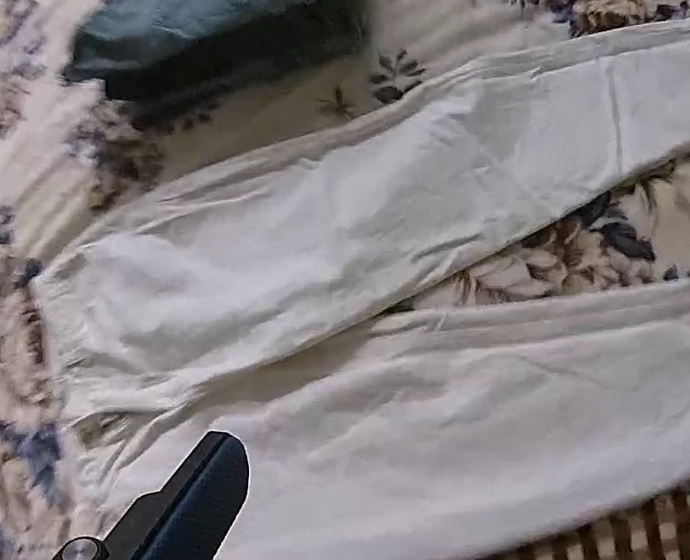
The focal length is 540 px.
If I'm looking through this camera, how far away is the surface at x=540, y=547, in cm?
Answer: 43.9cm
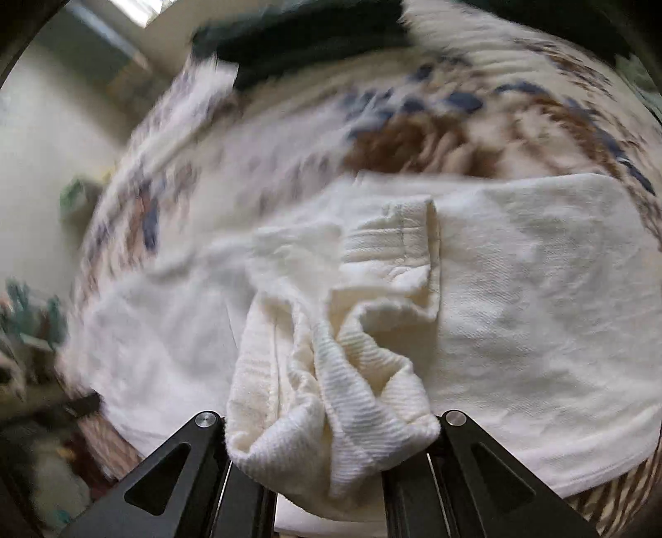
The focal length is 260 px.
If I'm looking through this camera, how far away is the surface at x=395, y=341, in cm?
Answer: 12.9cm
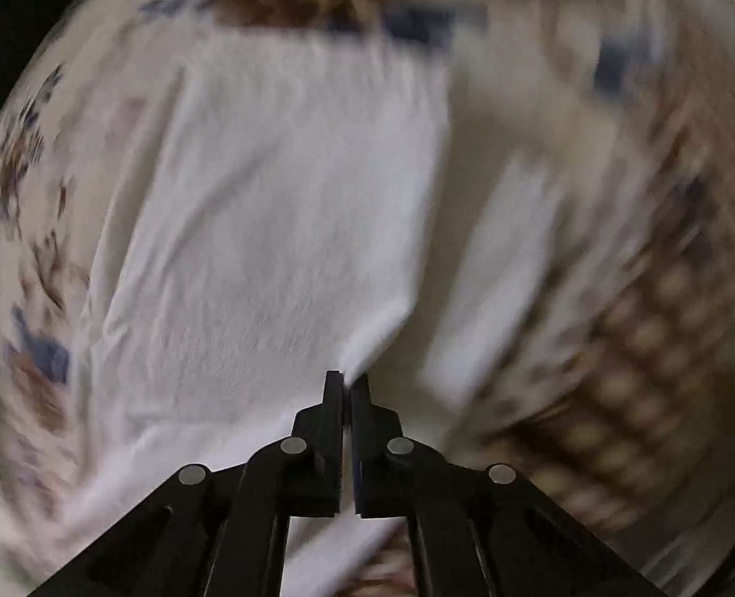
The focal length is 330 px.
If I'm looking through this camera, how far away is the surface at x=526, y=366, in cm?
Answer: 10.8cm
